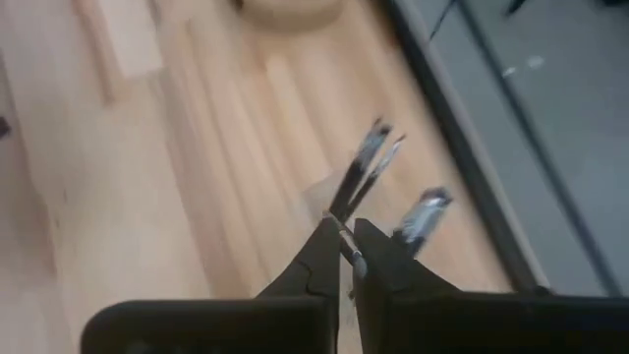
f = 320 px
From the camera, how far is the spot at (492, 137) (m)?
1.39
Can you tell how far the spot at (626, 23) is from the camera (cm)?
166
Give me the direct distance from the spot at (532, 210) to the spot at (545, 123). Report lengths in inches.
17
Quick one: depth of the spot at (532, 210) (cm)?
134
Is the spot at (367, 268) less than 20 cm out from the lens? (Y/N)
Y.
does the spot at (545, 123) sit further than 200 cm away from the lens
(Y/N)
N.
